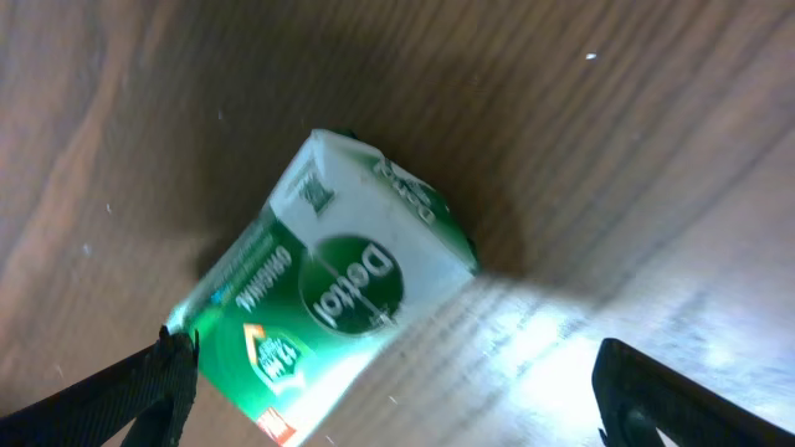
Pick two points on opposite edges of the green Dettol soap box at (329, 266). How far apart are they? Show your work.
Real span ~ 8.8 cm
Edges: (213, 383), (417, 179)
Apparent span = sqrt((417 - 213)**2 + (383 - 179)**2) = 288 px
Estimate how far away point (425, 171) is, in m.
0.123
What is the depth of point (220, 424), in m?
0.161
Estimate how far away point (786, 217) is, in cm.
10.5
